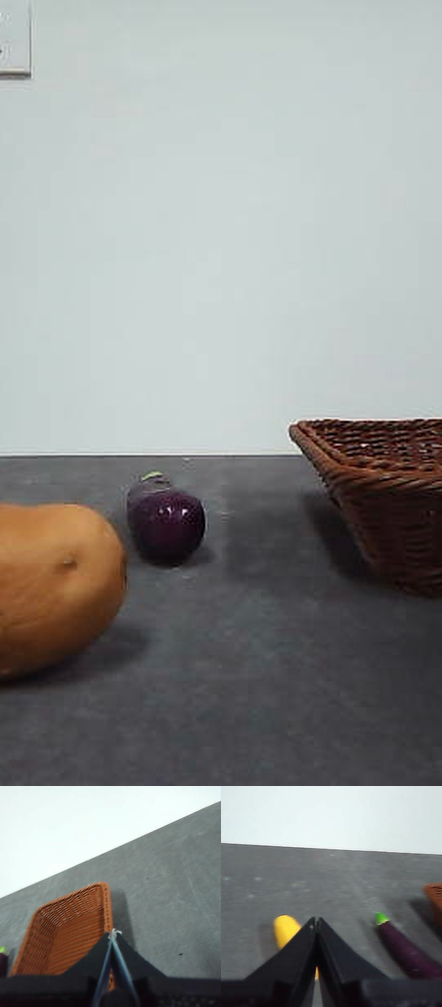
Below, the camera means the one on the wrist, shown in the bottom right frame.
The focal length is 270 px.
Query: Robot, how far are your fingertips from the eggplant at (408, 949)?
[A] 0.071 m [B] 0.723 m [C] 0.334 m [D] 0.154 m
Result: [C] 0.334 m
